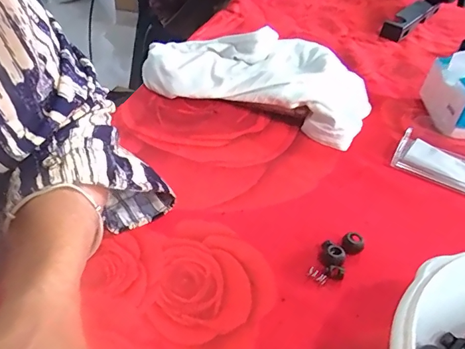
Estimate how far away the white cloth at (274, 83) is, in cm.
45.2
